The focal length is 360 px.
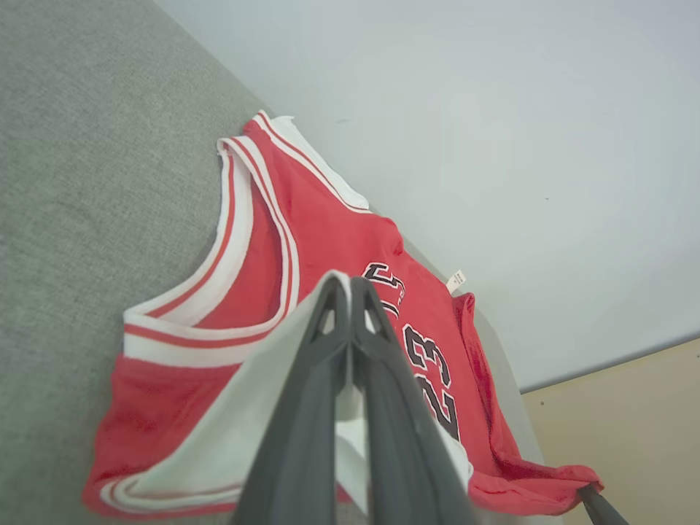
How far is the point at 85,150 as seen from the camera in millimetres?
158

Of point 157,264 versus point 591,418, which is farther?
point 591,418

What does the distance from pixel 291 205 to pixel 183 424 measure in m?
0.180

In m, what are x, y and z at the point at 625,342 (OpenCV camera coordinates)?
(0.874, 0.253, 1.109)

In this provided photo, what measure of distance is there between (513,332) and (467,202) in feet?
1.696

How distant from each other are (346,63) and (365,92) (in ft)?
0.162

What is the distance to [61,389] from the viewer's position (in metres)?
0.112

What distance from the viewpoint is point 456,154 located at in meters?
0.624

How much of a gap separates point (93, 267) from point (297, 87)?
18.49 inches

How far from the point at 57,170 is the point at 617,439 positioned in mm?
1324

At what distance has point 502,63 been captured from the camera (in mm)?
527

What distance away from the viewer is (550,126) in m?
0.601

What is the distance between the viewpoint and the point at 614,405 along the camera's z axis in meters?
1.016

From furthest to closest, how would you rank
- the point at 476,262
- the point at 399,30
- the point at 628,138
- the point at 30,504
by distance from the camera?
the point at 476,262 > the point at 628,138 > the point at 399,30 > the point at 30,504

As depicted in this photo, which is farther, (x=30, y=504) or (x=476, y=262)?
(x=476, y=262)

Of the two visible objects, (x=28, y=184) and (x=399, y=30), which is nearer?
(x=28, y=184)

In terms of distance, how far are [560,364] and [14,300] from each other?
1395mm

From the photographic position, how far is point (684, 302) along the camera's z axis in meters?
0.974

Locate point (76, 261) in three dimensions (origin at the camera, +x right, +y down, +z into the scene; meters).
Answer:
(-0.108, -0.001, 0.133)

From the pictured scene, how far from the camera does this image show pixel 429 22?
48.5 centimetres

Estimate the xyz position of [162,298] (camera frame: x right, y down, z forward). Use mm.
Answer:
(-84, 16, 154)

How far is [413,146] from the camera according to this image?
0.606 metres

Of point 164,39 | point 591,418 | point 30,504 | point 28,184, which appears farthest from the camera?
point 591,418
